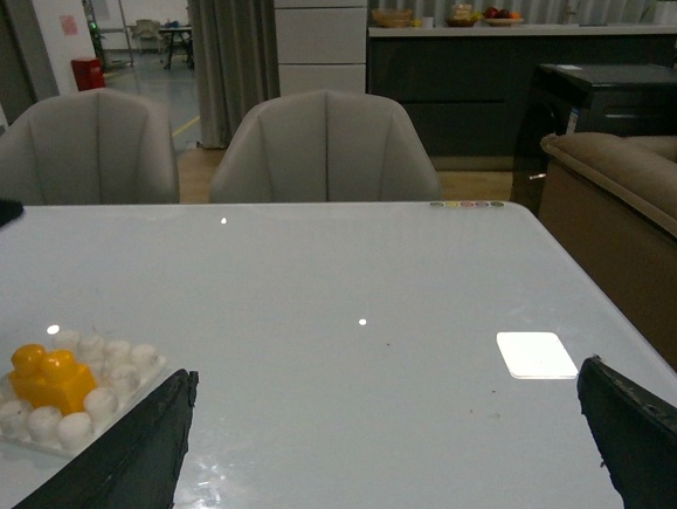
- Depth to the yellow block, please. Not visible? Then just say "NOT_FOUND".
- 15.5 inches
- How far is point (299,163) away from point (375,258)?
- 15.3 inches
